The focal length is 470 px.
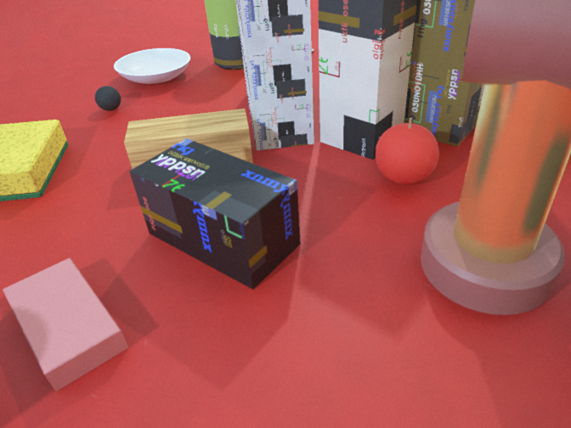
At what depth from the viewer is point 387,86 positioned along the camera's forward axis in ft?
1.566

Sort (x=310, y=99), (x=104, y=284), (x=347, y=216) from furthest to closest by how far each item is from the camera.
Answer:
(x=310, y=99), (x=347, y=216), (x=104, y=284)

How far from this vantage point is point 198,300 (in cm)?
37.2

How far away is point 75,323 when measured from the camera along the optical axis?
0.335 metres

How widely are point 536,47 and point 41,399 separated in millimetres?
363

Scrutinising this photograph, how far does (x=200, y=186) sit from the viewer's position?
0.371 meters

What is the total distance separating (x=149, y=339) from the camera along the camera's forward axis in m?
0.345

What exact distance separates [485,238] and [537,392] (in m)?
0.105

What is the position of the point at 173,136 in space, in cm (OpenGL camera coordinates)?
(-11.4, 8.0, -48.6)

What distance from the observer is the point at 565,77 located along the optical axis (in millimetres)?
240

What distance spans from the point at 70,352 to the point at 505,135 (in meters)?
0.309

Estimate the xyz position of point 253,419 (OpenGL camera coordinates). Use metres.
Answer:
(-0.020, -0.127, -0.292)

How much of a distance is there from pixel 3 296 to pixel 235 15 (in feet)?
1.613

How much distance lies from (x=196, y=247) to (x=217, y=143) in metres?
0.144

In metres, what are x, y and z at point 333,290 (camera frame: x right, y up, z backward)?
(0.038, -0.061, -0.369)

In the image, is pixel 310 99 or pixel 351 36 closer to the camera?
pixel 351 36

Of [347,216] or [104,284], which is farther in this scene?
[347,216]

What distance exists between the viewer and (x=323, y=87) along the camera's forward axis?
1.666ft

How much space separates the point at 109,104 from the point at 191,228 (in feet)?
1.093

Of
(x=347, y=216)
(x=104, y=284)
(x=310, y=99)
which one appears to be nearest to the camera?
(x=104, y=284)

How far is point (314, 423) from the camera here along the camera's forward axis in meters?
0.286

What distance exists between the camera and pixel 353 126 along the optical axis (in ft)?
1.670

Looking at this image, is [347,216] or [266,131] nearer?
[347,216]
